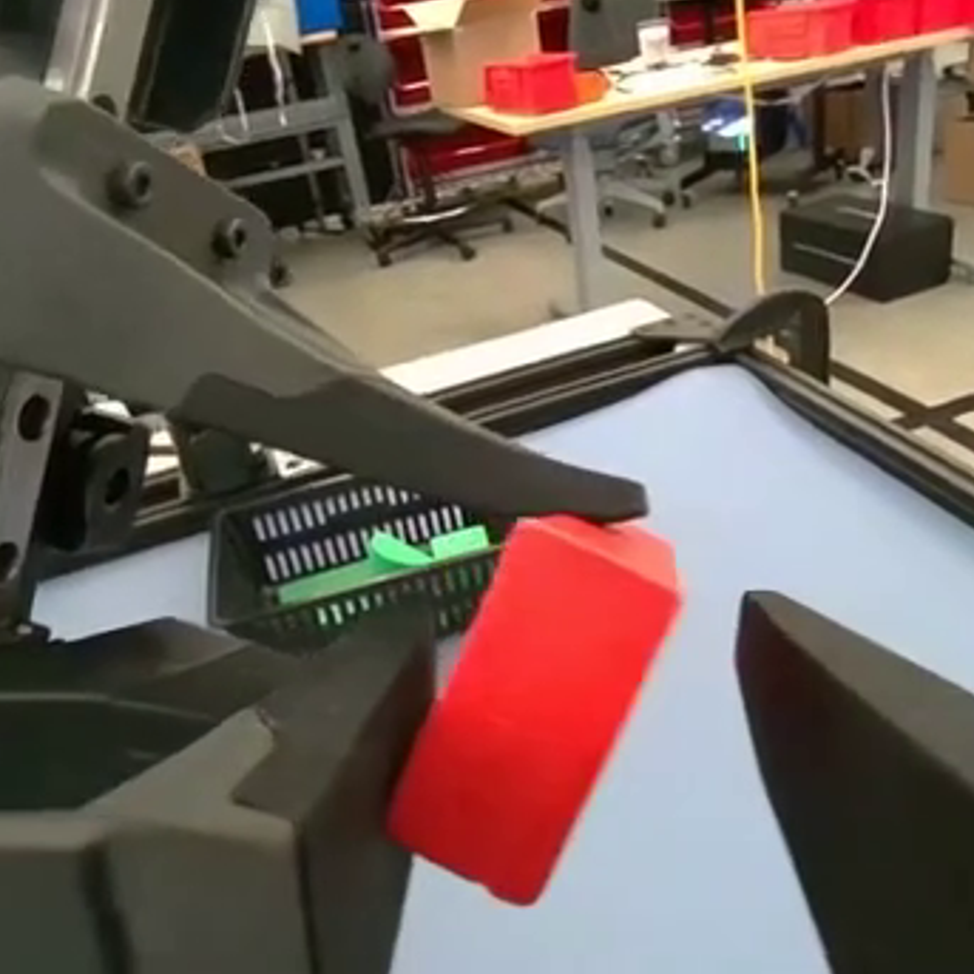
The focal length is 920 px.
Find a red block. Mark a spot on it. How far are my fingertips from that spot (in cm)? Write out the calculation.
Where the fingertips would meet: at (586, 627), depth ≈ 10.9 cm
Red block: at (586, 594), depth ≈ 8.7 cm
Forward = object depth - fingertip depth = 8.7 - 10.9 = -2.2 cm
Right of the fingertips ≈ -0.2 cm
Down from the fingertips ≈ -0.7 cm
Straight-line distance = √(forward² + right² + down²) = √((-2.2)² + (-0.2)² + (-0.7)²) = 2.3 cm
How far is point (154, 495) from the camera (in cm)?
58.8
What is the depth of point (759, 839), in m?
0.322
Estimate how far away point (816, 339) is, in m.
0.655
